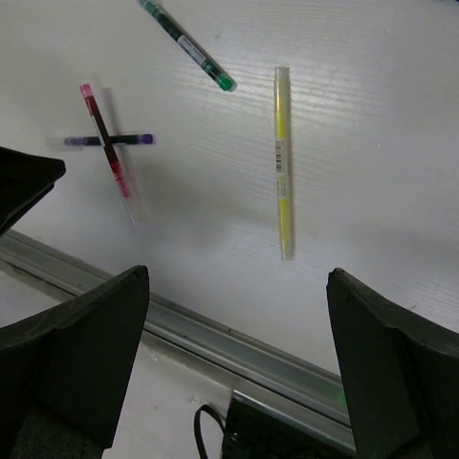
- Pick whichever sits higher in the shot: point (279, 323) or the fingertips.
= the fingertips
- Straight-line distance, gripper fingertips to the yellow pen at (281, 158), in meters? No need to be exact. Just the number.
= 0.16
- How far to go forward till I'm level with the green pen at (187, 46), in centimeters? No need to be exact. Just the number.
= 23
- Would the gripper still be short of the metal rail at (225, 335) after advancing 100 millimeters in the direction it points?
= no
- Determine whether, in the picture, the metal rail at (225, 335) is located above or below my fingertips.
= below
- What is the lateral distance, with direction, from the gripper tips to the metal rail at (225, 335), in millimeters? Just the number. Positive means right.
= -21
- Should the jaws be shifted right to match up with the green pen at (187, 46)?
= no
